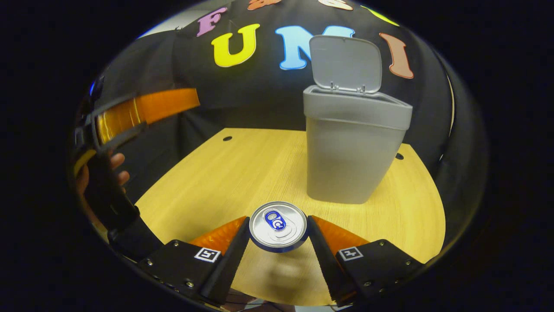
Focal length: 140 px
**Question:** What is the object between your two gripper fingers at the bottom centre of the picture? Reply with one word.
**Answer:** Can

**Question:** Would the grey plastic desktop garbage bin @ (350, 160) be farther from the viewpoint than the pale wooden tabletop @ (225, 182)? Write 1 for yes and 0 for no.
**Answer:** 0

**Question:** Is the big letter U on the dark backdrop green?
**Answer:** No, it's yellow.

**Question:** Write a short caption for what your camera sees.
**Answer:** Gripper holding a can near an open bin

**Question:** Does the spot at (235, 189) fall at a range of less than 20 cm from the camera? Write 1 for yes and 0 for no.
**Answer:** 0

